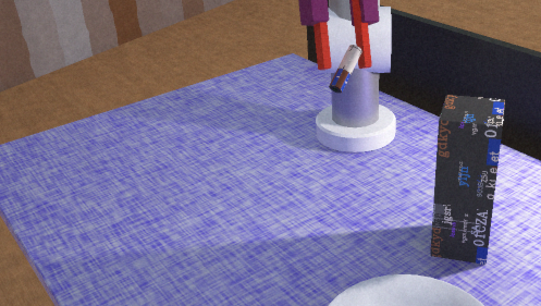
[request] In this picture, how far from the camera is the box at (466,176) (cm)? Reply in plain English.
[reply] The distance from the camera to the box at (466,176) is 73.5 centimetres.
[request] In this picture, how far from the camera is the battery at (345,69) (cm)? Reply in plain English.
[reply] The distance from the camera to the battery at (345,69) is 62.0 centimetres.
[request] In this picture, how far from the camera is the spot at pixel (337,130) (cm)? Reply in plain English.
[reply] The distance from the camera to the spot at pixel (337,130) is 105.9 centimetres.
[request] In this picture, how far from the camera is the spot at pixel (35,148) (cm)? Reply in plain English.
[reply] The distance from the camera to the spot at pixel (35,148) is 115.8 centimetres.
[request] In this picture, how far from the camera is the spot at pixel (437,122) (cm)? Reply in plain English.
[reply] The distance from the camera to the spot at pixel (437,122) is 113.2 centimetres.
